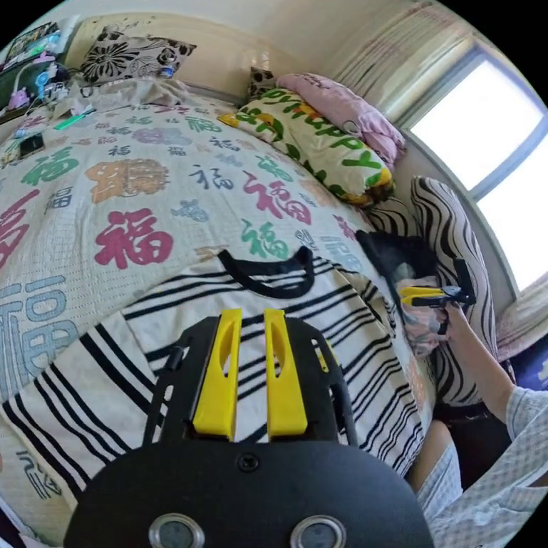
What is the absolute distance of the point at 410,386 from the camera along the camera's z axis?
1.418 feet

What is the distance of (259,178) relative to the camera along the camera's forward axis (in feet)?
1.841

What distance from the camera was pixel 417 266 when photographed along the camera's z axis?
26.51 inches

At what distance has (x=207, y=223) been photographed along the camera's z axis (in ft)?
1.157

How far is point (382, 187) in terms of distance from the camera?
936 mm

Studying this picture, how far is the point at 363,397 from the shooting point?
0.317 m

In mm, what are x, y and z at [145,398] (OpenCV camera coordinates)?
(-139, 132, 161)

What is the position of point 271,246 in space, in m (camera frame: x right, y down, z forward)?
(-0.005, -0.055, 0.401)

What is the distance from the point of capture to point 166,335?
215 mm

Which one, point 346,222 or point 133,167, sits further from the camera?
point 346,222

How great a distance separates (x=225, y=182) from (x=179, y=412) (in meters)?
0.498

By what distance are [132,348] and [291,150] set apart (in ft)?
3.240

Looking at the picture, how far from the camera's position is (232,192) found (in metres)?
0.449

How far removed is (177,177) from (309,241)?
1.119ft

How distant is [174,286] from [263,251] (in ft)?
0.587

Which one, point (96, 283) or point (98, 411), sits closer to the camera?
point (98, 411)

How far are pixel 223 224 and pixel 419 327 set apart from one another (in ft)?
2.135

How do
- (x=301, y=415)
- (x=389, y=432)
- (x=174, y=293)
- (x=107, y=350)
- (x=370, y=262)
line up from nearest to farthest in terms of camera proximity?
(x=301, y=415)
(x=107, y=350)
(x=174, y=293)
(x=389, y=432)
(x=370, y=262)

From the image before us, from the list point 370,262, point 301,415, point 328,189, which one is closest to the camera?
point 301,415

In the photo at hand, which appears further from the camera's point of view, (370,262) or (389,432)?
(370,262)

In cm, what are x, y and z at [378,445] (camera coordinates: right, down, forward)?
(22.2, 32.5, 27.5)

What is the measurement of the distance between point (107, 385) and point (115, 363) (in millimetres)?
27

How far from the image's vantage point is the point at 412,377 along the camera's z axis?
462mm
